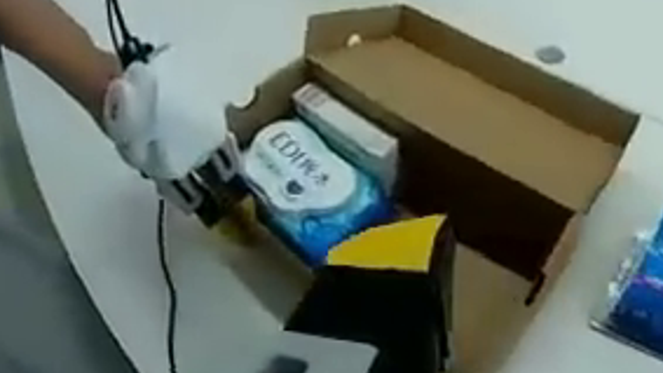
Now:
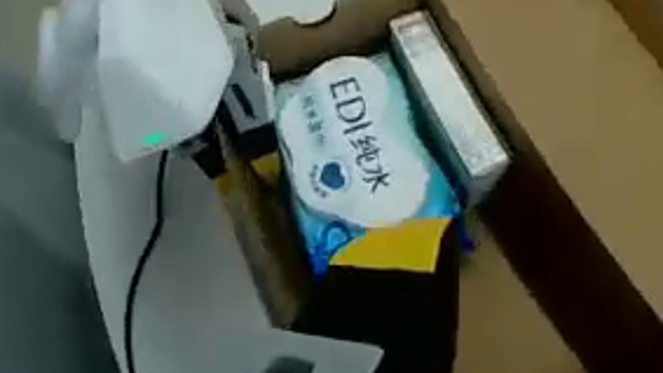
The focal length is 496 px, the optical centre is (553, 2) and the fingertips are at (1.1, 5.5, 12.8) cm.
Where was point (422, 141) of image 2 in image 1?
[337, 155]
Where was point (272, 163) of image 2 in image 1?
[249, 201]
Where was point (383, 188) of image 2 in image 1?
[328, 183]
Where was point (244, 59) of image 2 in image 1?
[226, 125]
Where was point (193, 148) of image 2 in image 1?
[195, 204]
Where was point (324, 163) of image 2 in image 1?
[286, 182]
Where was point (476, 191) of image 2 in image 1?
[386, 174]
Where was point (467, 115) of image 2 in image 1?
[363, 128]
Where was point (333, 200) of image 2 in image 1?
[301, 200]
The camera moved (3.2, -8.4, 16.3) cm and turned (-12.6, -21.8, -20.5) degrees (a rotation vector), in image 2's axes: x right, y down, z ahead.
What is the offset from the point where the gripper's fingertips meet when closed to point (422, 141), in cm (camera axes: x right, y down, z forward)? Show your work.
In image 1: (337, 155)
Lens distortion: large, but it has little effect on this depth
Without the rotation = (337, 155) rotated by (12.6, 21.8, 20.5) degrees = (522, -9)
Disparity in y = -9 − 141 = -150 px
Pixels from centre = -9 − 2 = -11 px
Depth = (focal length × move down − pixels from centre × move ahead) / disparity = (496 × (-8.4) − (-11) × 16.3) / (-150) = (-4166.4 − (-179.3)) / (-150) = -3987.1 / (-150) = 26.6 cm
Right of the camera ≈ -7.4 cm
Down from the camera ≈ 7.9 cm
From the fingertips = (right, down, depth) − fingertips = (-7.4, 7.9, 26.6) − (1.1, 5.5, 12.8) = (-8.5, 2.4, 13.8) cm
Is that point where the fingertips would close? no
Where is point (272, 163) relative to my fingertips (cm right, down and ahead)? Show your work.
In image 1: (249, 201)
Lens distortion: too large to triangulate
Depth by eye ≈ 24.7 cm
Right of the camera ≈ -16.6 cm
Down from the camera ≈ 9.4 cm
From the fingertips = (right, down, depth) − fingertips = (-16.6, 9.4, 24.7) − (1.1, 5.5, 12.8) = (-17.7, 3.9, 11.9) cm
Is that point where the fingertips would close? no
